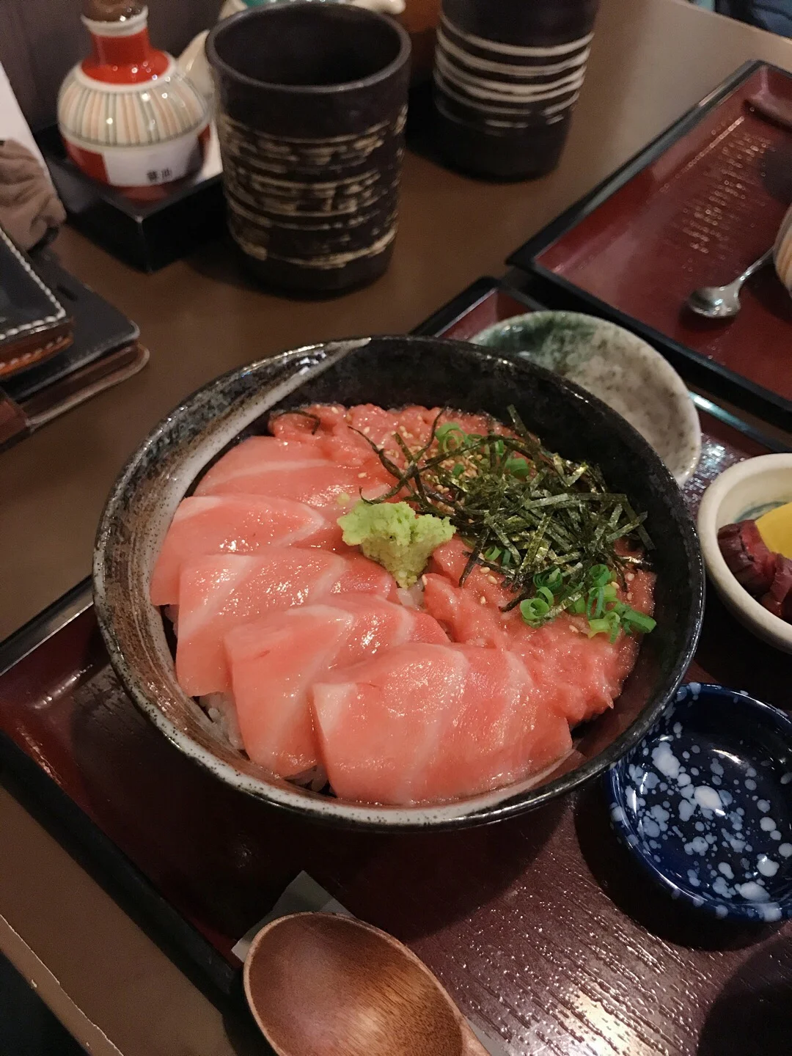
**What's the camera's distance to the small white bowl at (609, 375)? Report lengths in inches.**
~15.1 in

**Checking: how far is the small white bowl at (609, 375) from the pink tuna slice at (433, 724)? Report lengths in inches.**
~7.1 in

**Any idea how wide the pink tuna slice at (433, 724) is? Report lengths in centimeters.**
~3.9 cm

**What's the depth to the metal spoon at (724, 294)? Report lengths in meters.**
~0.433 m

